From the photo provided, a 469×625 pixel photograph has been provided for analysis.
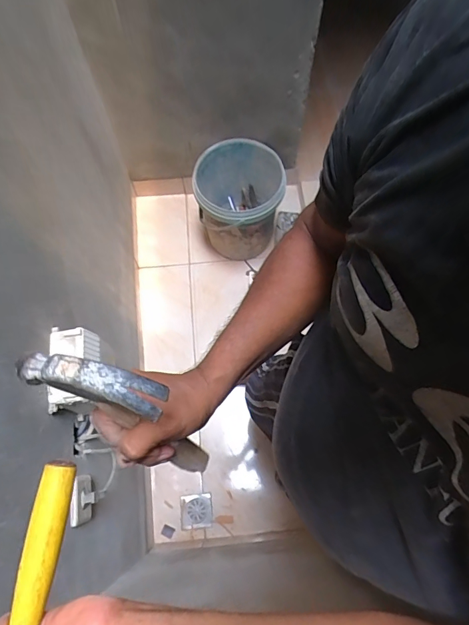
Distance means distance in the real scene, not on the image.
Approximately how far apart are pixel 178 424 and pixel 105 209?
3.547 feet

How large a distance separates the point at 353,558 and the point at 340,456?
0.320ft

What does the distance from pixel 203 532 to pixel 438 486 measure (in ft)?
3.960

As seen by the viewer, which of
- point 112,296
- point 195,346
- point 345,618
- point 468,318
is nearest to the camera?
point 468,318

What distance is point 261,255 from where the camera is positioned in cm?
162.9

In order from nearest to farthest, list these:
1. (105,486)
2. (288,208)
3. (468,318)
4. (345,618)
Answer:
(468,318)
(345,618)
(105,486)
(288,208)

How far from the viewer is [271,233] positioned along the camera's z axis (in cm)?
163.6

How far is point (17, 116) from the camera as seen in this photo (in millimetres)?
908

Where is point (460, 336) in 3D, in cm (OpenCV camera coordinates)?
(12.6, 1.4, 22.2)

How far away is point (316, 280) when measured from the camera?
17.71 inches

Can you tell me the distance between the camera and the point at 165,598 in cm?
74.0

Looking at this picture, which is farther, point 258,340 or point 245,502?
point 245,502

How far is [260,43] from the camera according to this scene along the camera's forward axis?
117.4 cm

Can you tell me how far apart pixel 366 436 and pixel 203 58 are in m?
1.075

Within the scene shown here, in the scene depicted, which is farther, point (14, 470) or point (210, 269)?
point (210, 269)

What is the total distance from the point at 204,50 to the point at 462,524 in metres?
1.153

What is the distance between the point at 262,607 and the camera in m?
0.673

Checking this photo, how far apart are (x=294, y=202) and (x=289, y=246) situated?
1.323m

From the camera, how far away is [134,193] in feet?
5.598

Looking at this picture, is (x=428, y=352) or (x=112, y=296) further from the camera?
(x=112, y=296)

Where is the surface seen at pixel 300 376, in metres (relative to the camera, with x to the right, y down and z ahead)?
(0.069, 0.067, 0.416)

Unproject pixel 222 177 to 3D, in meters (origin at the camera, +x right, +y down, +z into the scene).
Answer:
(-0.044, -0.504, 1.488)

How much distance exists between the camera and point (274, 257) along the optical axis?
1.531ft
